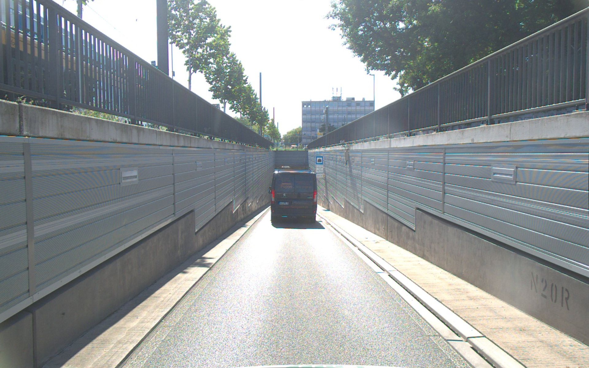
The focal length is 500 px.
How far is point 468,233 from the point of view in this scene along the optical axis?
785cm

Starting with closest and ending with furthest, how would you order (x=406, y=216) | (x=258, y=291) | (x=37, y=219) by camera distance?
(x=37, y=219) → (x=258, y=291) → (x=406, y=216)

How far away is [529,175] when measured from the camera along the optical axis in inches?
231

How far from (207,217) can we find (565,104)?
8716mm

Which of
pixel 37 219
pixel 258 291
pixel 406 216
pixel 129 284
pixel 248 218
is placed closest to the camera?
pixel 37 219

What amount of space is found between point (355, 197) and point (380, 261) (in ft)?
34.9

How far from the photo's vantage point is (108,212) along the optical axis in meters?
5.53

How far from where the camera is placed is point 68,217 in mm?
4500

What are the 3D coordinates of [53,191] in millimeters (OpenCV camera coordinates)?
(-2084, 86, 4193)

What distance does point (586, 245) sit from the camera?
4767mm

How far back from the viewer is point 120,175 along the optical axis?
233 inches

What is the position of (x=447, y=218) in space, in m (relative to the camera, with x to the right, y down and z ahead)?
(2.64, 0.63, 8.85)

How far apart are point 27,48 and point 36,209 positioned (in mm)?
1375

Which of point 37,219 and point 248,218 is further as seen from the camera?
point 248,218

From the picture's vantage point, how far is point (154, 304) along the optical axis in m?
6.19

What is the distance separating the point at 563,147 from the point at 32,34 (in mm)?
5209

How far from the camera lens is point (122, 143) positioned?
6.19 meters

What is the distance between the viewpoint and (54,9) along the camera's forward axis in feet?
15.5

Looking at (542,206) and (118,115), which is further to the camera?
(118,115)

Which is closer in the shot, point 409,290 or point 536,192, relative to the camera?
point 536,192

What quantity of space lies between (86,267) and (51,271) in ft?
2.37

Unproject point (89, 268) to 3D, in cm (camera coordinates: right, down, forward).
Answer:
(-212, 84, 500)

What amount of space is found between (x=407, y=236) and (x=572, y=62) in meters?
6.96
